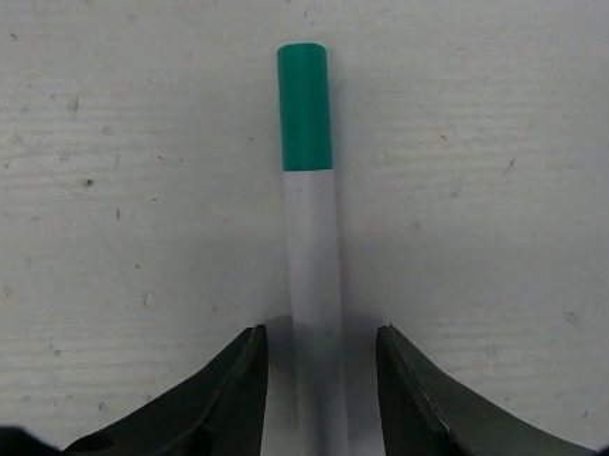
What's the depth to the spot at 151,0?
approx. 14.3 cm
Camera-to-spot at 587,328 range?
approx. 15.1 cm
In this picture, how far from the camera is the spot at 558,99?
approx. 14.3 cm
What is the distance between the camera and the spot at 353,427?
approx. 15.7 cm
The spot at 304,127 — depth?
approx. 13.9 cm
